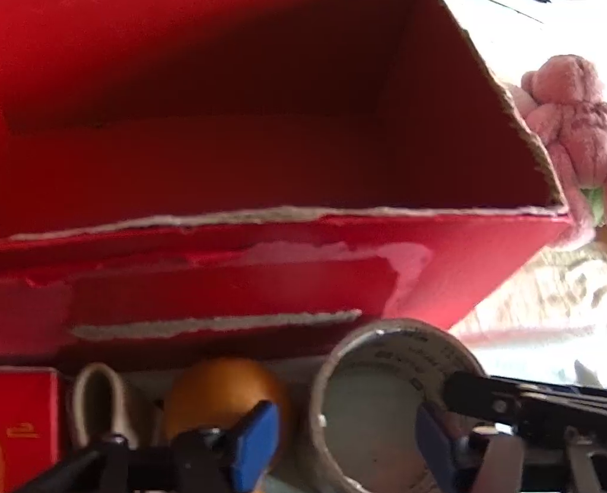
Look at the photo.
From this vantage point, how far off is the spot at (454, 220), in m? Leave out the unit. 0.129
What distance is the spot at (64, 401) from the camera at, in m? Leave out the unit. 0.163
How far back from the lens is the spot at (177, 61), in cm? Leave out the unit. 26.5
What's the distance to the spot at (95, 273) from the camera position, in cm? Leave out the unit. 11.8
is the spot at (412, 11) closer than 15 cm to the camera No.
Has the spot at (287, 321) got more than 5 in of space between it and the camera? Yes.
